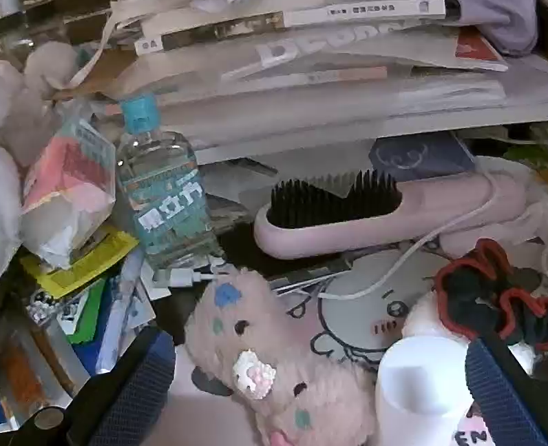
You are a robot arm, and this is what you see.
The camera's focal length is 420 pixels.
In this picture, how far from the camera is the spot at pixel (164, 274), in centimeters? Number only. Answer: 26.5
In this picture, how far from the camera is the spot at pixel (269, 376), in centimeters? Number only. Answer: 17.2
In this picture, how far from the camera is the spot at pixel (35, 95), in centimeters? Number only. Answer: 35.5
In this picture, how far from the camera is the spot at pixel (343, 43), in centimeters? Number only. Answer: 28.9
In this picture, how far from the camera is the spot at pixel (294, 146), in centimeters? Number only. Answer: 28.2
